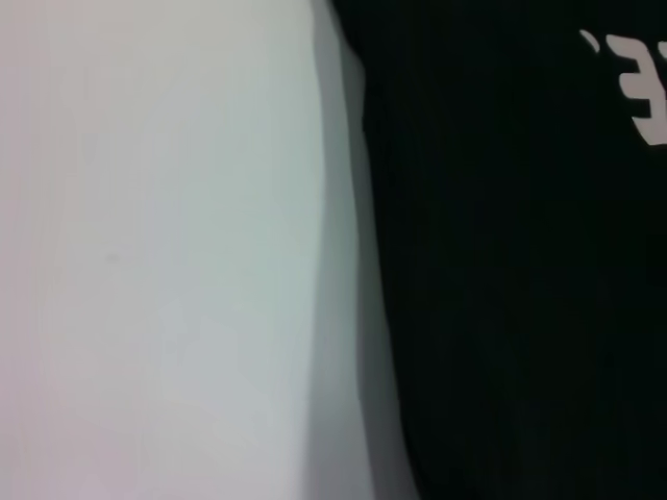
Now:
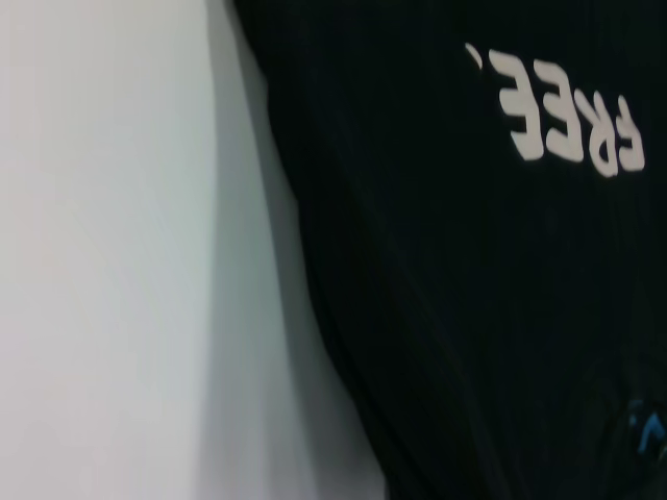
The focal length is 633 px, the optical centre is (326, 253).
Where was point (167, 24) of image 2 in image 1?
[291, 75]
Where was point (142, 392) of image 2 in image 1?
[287, 423]
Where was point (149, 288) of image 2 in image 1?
[288, 326]
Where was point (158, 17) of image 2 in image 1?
[283, 69]
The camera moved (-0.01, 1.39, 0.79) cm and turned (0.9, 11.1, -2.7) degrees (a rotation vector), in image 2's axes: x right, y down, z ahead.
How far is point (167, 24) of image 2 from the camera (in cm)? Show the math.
Same point in image 1: (291, 75)
Lens distortion: small
Without the rotation = (291, 75) rotated by (-0.9, -11.1, 2.7) degrees = (174, 76)
Parallax in y = 76 - 24 = 52 px
Pixels from centre = 76 - 253 = -177 px
Depth = (focal length × move down - pixels from centre × move ahead) / parallax = (633 × 1.39 - (-177) × 0.79) / 52 = (879.87 - (-139.83)) / 52 = 1019.7 / 52 = 19.6 cm
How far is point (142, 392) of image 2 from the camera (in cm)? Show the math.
Same point in image 1: (287, 423)
Lens distortion: small
Without the rotation = (287, 423) rotated by (-0.9, -11.1, 2.7) degrees = (152, 434)
Parallax in y = 434 - 392 = 42 px
Pixels from centre = 434 - 253 = 181 px
Depth = (focal length × move down - pixels from centre × move ahead) / parallax = (633 × 1.39 - 181 × 0.79) / 42 = (879.87 - 142.99) / 42 = 736.88 / 42 = 17.5 cm
